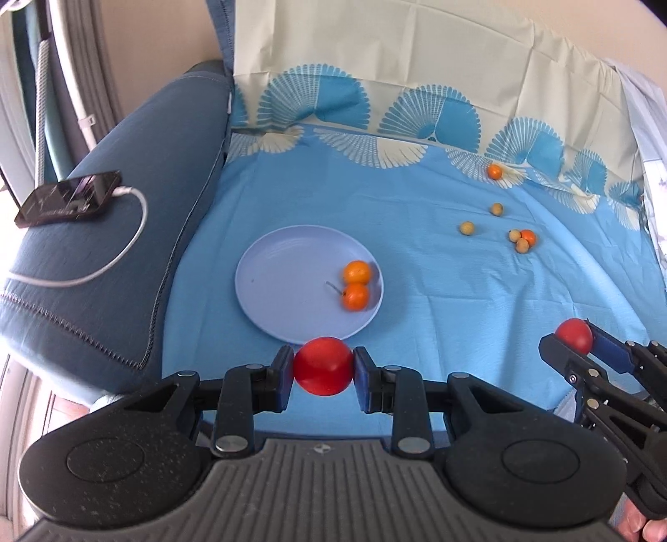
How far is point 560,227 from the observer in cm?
53.7

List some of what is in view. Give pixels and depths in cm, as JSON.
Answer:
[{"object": "blue cloth", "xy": [417, 259], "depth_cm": 47.0}, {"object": "pale lilac plate", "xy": [267, 284], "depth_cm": 40.8}, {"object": "phone", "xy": [69, 199], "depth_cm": 25.6}, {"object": "round red tomato", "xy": [323, 370], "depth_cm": 13.2}]

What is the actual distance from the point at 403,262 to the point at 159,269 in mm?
347

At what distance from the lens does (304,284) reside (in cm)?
41.5

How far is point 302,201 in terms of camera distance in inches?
20.60

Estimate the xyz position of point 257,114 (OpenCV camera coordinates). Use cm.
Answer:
(-14.9, -36.7, 60.8)

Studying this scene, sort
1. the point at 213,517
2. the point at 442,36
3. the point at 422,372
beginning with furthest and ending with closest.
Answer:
the point at 442,36 → the point at 422,372 → the point at 213,517

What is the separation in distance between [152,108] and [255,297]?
1.294 ft

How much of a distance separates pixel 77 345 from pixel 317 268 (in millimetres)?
316

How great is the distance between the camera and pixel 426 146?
2.089 ft

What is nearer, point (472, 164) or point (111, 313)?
point (111, 313)

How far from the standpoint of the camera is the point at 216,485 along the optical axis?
0.05 metres

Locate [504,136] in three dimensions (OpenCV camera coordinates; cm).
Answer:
(46.4, -36.9, 64.4)

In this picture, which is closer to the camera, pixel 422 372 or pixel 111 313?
pixel 111 313

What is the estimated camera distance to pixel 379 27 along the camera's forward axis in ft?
1.61

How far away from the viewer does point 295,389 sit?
33.3 cm

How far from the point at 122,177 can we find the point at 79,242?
9.6 centimetres

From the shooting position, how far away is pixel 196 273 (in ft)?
1.28
